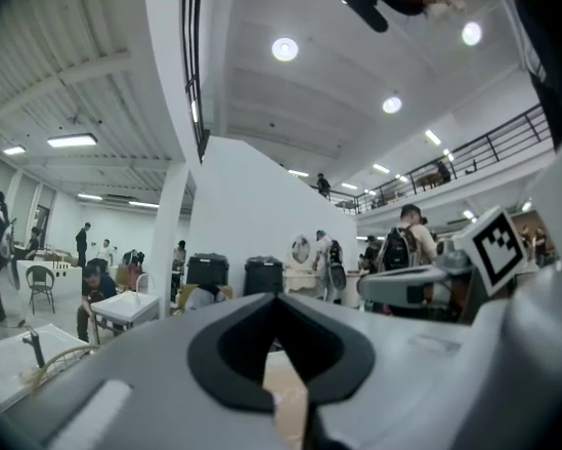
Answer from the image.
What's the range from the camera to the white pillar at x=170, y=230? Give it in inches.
About 66.0 in.
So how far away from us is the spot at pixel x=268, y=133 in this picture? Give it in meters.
About 5.631 m.
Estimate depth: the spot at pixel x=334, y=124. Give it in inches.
About 197.6 in.
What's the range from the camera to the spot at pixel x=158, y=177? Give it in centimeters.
About 270.0 cm.
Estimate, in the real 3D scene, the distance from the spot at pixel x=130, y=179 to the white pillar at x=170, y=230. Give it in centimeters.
About 261.8 cm.
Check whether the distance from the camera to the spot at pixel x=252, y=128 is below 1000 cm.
Yes.
